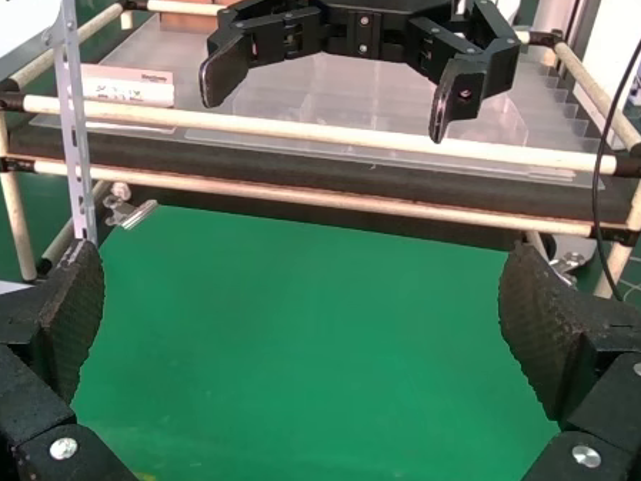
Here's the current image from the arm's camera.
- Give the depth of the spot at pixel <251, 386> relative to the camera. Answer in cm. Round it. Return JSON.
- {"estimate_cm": 58}
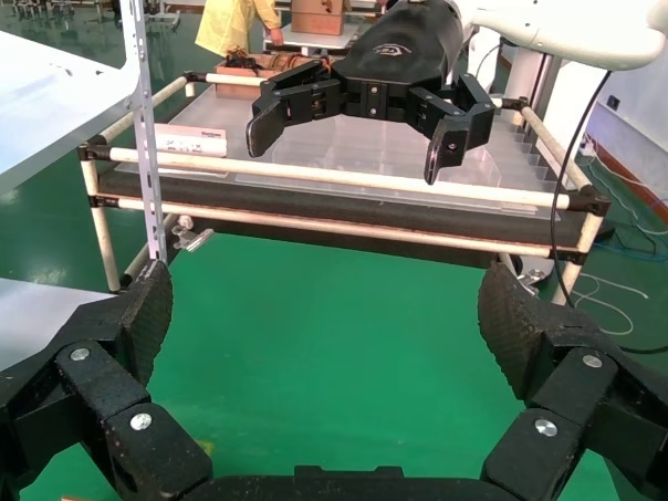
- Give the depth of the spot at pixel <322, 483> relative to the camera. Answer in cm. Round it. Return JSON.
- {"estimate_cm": 7}
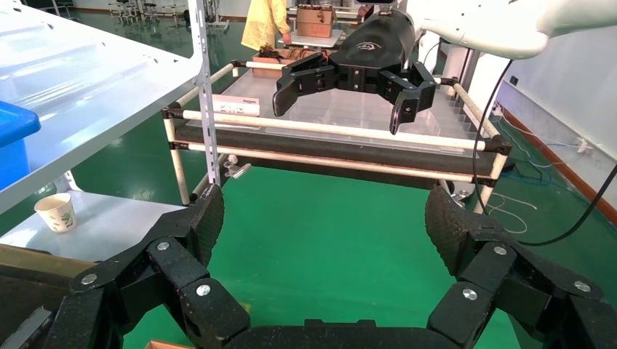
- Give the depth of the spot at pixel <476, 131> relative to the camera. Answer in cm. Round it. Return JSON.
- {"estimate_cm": 105}
